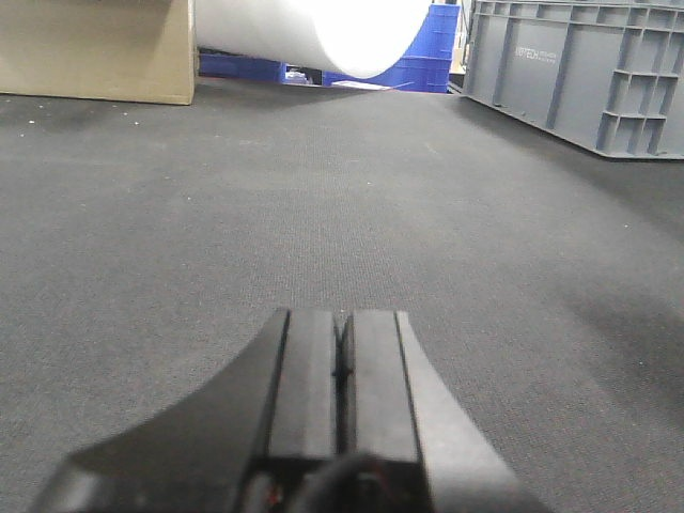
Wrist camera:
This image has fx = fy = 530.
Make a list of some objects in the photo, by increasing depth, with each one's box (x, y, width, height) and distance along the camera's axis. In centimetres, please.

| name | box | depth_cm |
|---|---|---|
| gray plastic crate | [464, 0, 220, 159] | 82.8 |
| cardboard box | [0, 0, 197, 105] | 94.3 |
| white cylinder | [196, 0, 236, 78] | 114.2 |
| blue plastic crate | [200, 53, 86, 30] | 130.1 |
| blue plastic crate | [404, 4, 57, 55] | 157.3 |
| blue plastic crate | [323, 57, 128, 36] | 161.3 |

